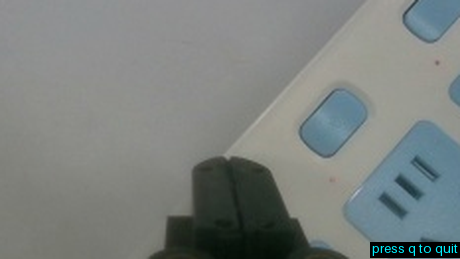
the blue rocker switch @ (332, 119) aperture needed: 1.1cm
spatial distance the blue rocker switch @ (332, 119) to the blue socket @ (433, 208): 3.4cm
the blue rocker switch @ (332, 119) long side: 1.9cm
